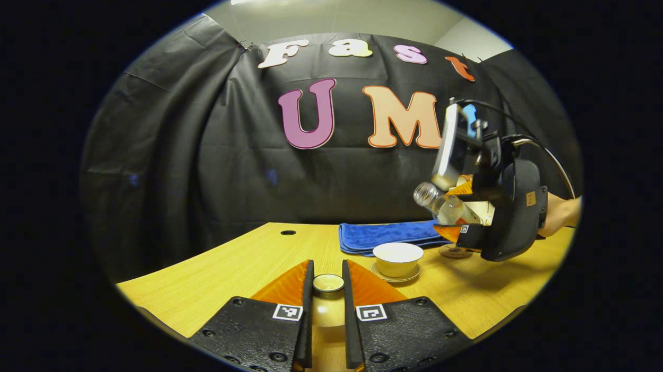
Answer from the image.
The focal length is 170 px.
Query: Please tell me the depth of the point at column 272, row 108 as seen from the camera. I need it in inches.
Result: It's roughly 26 inches from the lens.
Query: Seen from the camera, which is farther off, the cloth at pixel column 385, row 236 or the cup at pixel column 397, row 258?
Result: The cloth, it's more distant.
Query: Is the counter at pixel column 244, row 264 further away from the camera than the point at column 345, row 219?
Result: no
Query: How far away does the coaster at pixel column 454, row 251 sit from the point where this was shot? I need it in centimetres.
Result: It's about 28 centimetres away.
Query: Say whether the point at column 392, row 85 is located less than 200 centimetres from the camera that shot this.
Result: yes
